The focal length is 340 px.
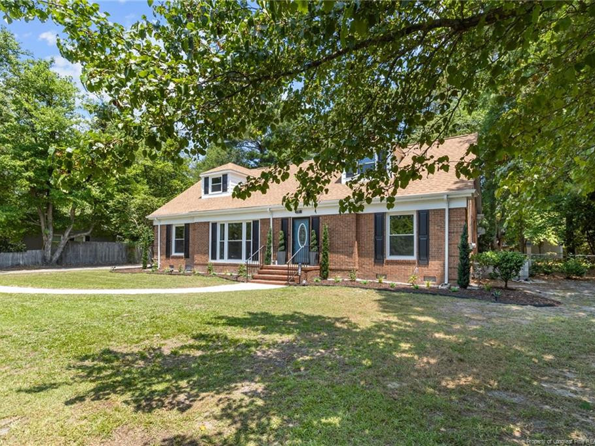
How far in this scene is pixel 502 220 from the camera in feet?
73.9

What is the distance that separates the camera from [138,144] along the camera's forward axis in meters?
3.52

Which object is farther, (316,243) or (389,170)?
(316,243)

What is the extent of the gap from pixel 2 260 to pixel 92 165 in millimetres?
22793

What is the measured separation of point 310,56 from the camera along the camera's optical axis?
3578mm

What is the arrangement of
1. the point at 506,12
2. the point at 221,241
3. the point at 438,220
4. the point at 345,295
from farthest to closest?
the point at 221,241, the point at 438,220, the point at 345,295, the point at 506,12

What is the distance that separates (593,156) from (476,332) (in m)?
3.27

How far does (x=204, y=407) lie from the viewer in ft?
10.9

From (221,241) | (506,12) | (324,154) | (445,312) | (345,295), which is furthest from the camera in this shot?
(221,241)

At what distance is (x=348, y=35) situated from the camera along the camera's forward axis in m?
2.91

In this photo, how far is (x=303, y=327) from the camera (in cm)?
636

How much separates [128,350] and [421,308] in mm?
6135

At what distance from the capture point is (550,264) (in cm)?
1792

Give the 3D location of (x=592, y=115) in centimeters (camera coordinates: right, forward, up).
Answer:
(360, 414, 131)

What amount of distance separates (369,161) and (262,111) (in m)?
10.3

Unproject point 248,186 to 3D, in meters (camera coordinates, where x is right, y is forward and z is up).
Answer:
(-0.62, 4.32, 0.46)

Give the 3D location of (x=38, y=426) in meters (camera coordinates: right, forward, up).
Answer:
(-2.23, 3.00, -1.75)

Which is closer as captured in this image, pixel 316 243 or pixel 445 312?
pixel 445 312

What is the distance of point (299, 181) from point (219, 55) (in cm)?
190

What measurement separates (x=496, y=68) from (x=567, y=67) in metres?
0.57

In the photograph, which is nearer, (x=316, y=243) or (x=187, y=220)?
(x=316, y=243)

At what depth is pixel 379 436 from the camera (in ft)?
9.16

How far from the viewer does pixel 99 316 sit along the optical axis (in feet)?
23.3
